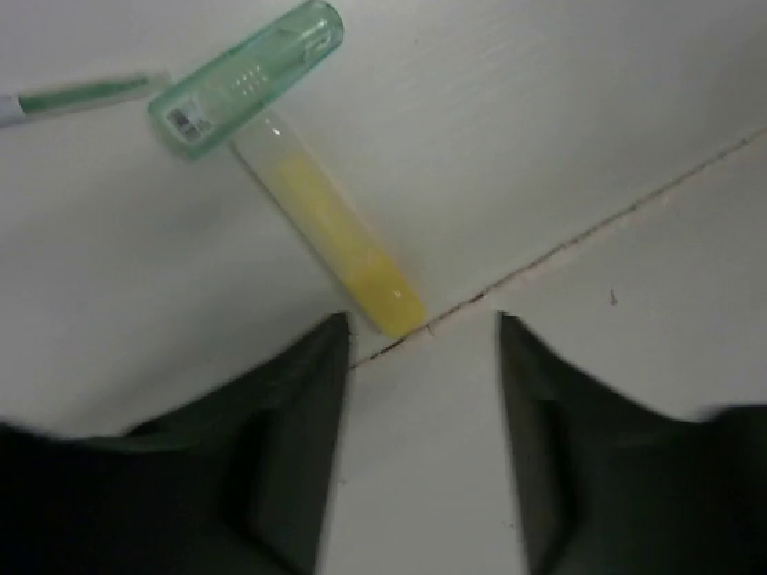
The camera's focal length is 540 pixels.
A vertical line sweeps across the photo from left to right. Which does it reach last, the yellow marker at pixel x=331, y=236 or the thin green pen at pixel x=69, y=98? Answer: the yellow marker
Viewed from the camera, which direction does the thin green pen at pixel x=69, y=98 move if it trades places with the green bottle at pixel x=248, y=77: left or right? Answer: right
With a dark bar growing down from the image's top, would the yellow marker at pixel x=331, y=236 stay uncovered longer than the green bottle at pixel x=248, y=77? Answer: yes
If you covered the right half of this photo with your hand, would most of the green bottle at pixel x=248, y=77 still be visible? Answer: yes
